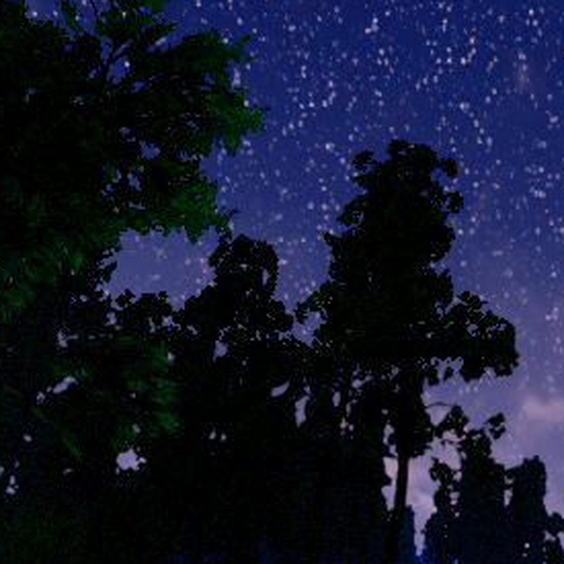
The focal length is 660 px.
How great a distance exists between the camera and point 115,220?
7.54 feet

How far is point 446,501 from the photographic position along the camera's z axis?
116ft

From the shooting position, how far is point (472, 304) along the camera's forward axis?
35.8 metres

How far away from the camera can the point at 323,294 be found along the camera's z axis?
1611 inches

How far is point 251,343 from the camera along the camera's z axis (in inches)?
1797

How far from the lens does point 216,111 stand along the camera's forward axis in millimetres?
2482

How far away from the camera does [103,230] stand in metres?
2.31

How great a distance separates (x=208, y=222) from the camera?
2887 millimetres

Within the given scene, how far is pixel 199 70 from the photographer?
7.90 ft
